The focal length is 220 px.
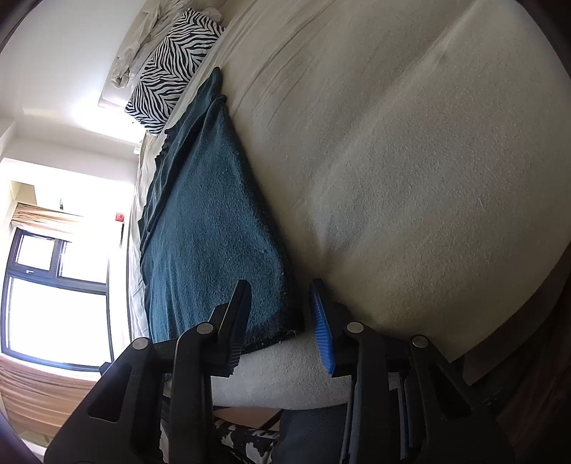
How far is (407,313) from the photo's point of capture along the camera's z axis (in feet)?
0.255

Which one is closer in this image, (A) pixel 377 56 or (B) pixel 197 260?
(A) pixel 377 56

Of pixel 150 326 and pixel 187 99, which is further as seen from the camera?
pixel 187 99

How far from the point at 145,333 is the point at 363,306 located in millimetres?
597

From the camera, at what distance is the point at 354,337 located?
6.9cm

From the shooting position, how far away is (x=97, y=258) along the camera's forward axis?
7.251ft

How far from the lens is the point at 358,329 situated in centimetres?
7.3

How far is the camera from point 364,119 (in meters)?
0.109

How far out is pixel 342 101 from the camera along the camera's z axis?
122 millimetres

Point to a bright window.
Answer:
[53,285]

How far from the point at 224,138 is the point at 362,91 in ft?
0.525

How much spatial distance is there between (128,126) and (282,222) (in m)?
2.600

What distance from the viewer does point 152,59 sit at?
2.105ft

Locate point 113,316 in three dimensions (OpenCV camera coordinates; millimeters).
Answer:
(-1975, 1039, 1916)

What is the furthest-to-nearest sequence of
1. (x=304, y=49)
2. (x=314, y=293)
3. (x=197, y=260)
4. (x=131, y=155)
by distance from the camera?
(x=131, y=155) → (x=197, y=260) → (x=304, y=49) → (x=314, y=293)

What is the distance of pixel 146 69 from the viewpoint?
66.7 cm

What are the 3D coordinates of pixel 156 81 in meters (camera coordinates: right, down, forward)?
(-0.548, -0.656, 0.699)

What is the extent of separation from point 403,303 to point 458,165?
0.213 feet
